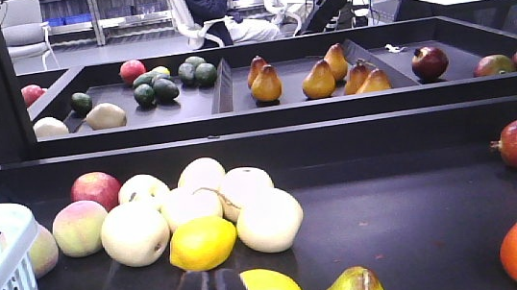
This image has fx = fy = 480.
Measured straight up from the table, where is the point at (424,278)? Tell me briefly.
Relative to the table, the height of the point at (424,278) is 0.0 centimeters.
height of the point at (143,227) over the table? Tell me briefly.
Measured up from the table, the point at (143,227) is at 6.1 centimeters.
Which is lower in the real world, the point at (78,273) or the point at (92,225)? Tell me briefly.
Of the point at (78,273) and the point at (92,225), the point at (78,273) is lower.
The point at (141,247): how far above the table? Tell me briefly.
The point at (141,247) is 4.2 centimeters above the table.
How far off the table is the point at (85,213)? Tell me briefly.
The point at (85,213) is 5.9 centimeters above the table.
